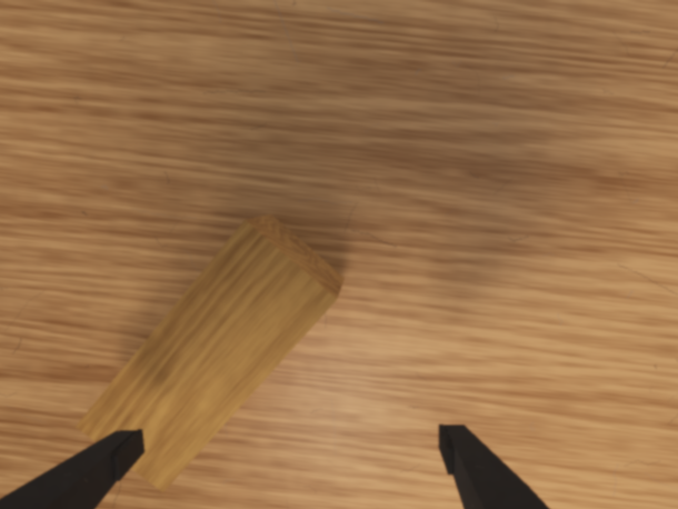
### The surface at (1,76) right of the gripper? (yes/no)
No

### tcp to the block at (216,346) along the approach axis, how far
Approximately 2.2 cm

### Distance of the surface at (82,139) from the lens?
Approximately 20.7 cm

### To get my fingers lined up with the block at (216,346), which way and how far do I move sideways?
Left 3.1 cm

